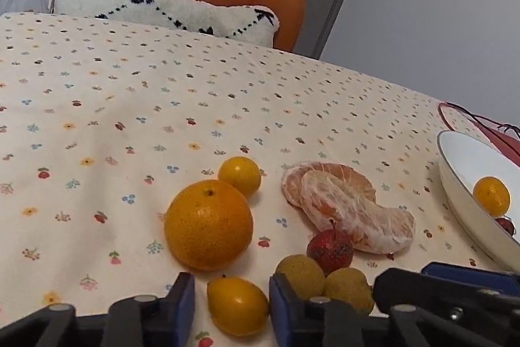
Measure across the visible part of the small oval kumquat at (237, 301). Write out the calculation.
Physical size ~ 2.6 cm
Opposite edges: (235, 276), (241, 338)
Apparent size = sqrt((241 - 235)**2 + (338 - 276)**2) = 62 px
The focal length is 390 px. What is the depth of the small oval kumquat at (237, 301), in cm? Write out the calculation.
Distance from the camera = focal length * physical size / apparent size = 390 * 2.6 / 62 = 16.4 cm
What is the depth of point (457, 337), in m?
0.076
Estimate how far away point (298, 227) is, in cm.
22.8
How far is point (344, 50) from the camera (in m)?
1.767
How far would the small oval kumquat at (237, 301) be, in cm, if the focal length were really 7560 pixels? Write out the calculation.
Distance from the camera = focal length * physical size / apparent size = 7560 * 2.6 / 62 = 317.0 cm
